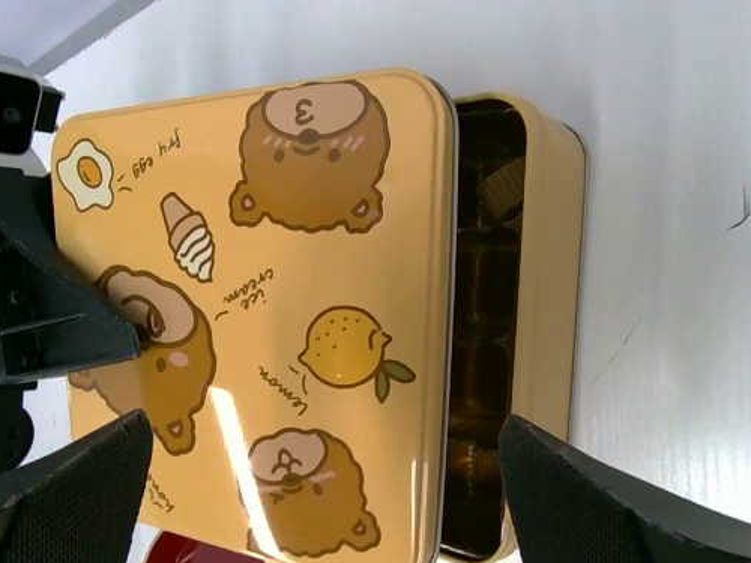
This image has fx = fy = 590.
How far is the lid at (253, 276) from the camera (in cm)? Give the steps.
Physical size ≈ 16.8 cm
Edge pixels: (253, 90), (253, 551)
Apparent size = 551 − 90 = 461 px
Depth = focal length × physical size / apparent size = 590 × 16.8 / 461 = 21.5 cm
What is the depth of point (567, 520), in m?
0.109
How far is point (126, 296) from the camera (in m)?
0.243
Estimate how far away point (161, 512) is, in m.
0.248
